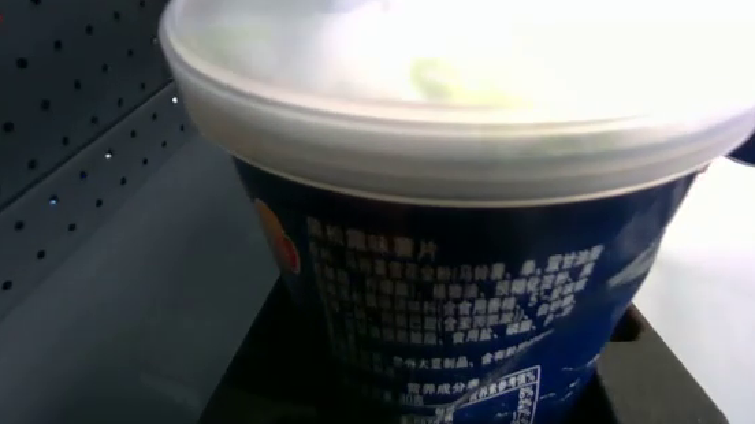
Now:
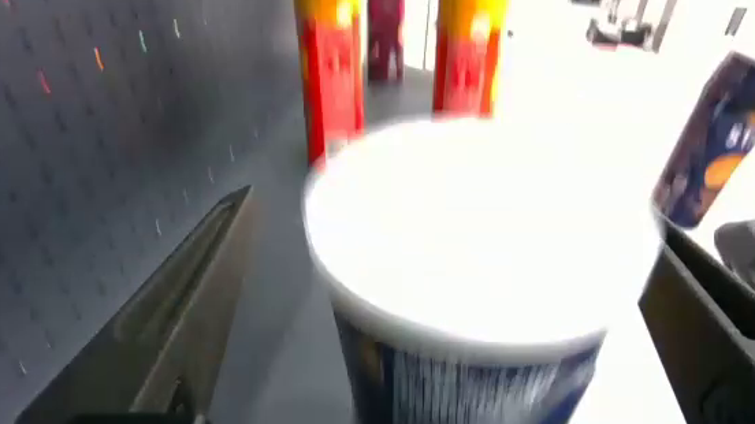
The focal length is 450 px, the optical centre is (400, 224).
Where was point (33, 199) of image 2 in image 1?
[43, 77]
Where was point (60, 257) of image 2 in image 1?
[77, 146]
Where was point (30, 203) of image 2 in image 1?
[40, 81]
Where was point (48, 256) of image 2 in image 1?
[63, 143]
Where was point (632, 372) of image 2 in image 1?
[684, 309]
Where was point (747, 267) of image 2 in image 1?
out of view
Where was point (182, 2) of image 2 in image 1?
out of view
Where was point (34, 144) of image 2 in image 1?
[40, 13]
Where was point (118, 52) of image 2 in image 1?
out of view
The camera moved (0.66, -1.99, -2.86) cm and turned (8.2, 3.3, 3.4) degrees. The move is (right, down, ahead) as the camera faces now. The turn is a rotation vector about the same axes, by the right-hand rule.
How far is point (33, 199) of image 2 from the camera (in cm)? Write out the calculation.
Match in image 1: (43, 77)
Lens distortion: small
With the camera's turn undone = (43, 77) rotated by (-8.2, -3.3, -3.4) degrees = (5, 162)
Shift in y = 162 - 199 = -37 px
Pixels from centre = 162 - 224 = -62 px
Depth = (focal length * move down - pixels from centre * move ahead) / shift = (450 * (-1.99) - (-62) * (-2.86)) / (-37) = (-895.5 - 177.32) / (-37) = -1072.82 / (-37) = 29.0 cm
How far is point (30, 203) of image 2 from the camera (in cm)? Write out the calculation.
Match in image 1: (40, 81)
Lens distortion: small
With the camera's turn undone = (40, 81) rotated by (-8.2, -3.3, -3.4) degrees = (2, 166)
Shift in y = 166 - 203 = -37 px
Pixels from centre = 166 - 224 = -58 px
Depth = (focal length * move down - pixels from centre * move ahead) / shift = (450 * (-1.99) - (-58) * (-2.86)) / (-37) = (-895.5 - 165.88) / (-37) = -1061.38 / (-37) = 28.7 cm
